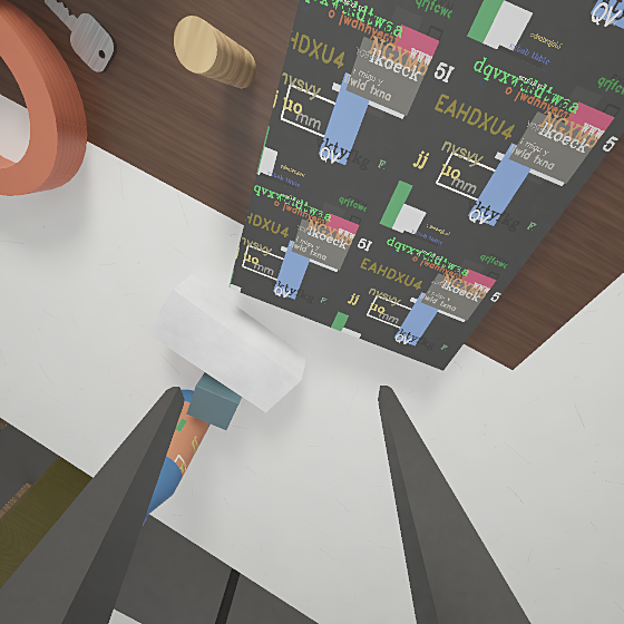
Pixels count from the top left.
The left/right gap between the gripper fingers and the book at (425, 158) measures 6.9 cm right.
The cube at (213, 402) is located 19.6 cm from the end effector's fingertips.
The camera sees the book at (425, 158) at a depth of 17.3 cm.
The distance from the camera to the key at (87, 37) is 18.5 cm.
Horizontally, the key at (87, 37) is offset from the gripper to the left.
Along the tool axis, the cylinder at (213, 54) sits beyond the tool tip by 11.4 cm.
